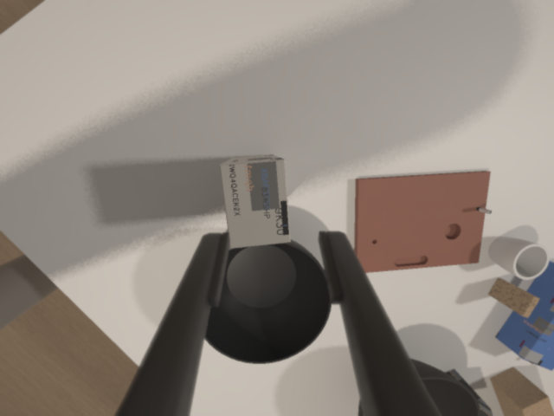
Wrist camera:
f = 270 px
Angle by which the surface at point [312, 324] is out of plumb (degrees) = 9 degrees
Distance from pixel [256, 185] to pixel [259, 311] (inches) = 9.1 in
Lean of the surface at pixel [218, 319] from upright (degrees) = 23 degrees
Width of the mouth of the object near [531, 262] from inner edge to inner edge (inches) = 1.7 in
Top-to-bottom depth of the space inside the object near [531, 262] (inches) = 1.6 in
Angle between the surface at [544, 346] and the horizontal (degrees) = 0 degrees
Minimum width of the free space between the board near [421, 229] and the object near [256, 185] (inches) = 4.2 in
